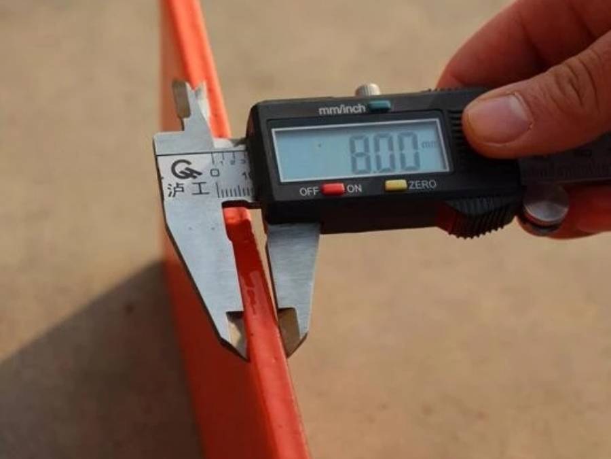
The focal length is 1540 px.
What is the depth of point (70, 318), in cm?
48.5
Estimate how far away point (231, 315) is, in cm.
37.0
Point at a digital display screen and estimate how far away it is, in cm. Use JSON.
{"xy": [360, 149], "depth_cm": 38.8}
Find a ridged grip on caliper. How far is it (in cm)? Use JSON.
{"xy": [480, 215], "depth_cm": 39.0}
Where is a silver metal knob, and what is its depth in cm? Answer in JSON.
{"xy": [544, 207], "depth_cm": 39.4}
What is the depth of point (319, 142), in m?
0.387
